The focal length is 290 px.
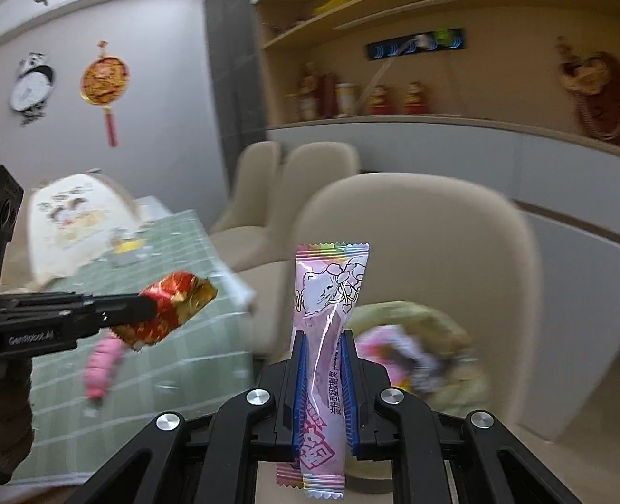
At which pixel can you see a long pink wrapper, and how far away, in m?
(329, 328), 0.118 m

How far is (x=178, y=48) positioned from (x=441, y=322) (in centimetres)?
245.9

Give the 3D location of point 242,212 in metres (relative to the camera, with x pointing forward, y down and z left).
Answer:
(1.598, -0.219, 0.375)

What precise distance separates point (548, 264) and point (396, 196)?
0.528 meters

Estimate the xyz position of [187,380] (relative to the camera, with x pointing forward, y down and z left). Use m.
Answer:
(0.264, 0.130, 0.128)

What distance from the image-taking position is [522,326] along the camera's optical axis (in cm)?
30.1

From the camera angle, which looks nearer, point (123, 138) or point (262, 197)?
point (262, 197)

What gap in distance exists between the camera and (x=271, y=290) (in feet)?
3.402

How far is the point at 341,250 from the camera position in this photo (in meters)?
0.146

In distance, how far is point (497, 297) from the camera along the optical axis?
1.065 ft

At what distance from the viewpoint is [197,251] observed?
0.535m

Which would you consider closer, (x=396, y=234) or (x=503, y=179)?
(x=396, y=234)

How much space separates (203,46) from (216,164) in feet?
3.352

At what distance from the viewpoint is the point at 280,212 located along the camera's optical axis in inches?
45.92

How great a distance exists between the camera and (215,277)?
435mm

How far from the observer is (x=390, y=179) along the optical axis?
42.2cm

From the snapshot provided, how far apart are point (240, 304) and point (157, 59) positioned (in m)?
2.268

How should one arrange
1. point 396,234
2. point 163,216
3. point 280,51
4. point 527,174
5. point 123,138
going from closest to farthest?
point 396,234 < point 527,174 < point 163,216 < point 280,51 < point 123,138

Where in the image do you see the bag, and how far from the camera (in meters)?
[416,324], 0.394 meters
